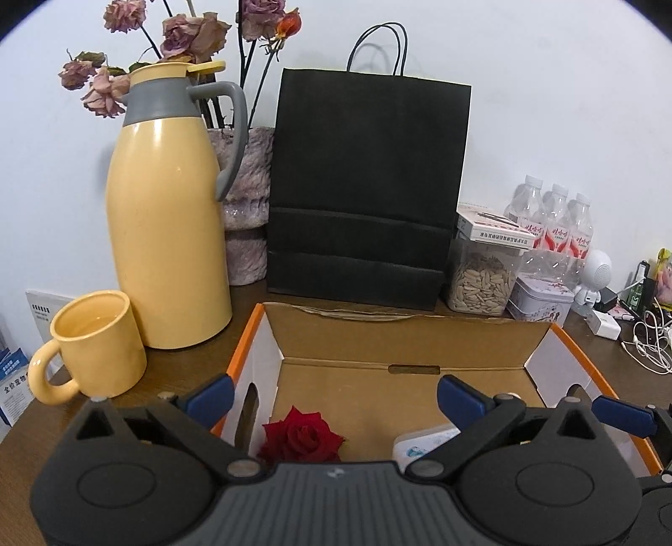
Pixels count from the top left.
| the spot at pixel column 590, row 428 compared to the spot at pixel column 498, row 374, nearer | The spot at pixel column 590, row 428. |
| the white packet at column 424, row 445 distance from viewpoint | 18.9 centimetres. |
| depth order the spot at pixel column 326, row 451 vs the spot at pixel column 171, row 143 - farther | The spot at pixel column 171, row 143. |
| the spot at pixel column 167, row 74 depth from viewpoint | 21.0 centimetres. |
